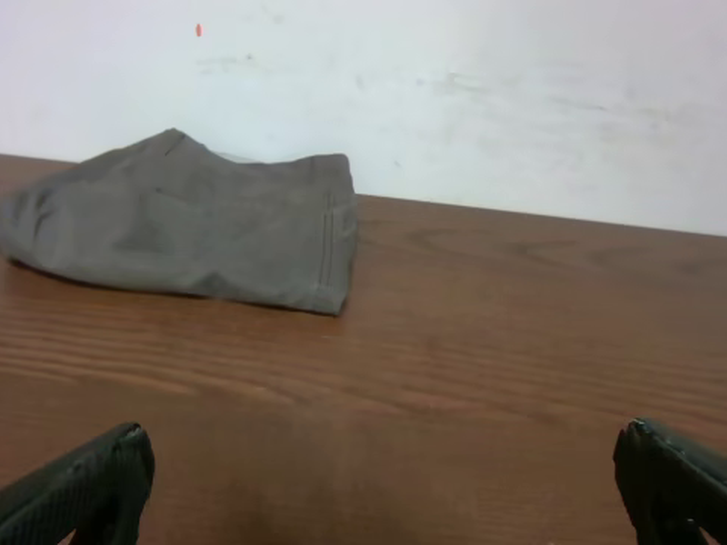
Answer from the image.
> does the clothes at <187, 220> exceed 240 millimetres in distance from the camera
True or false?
True.
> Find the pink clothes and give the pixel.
Not found.
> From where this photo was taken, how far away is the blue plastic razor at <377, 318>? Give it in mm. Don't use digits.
Not visible.
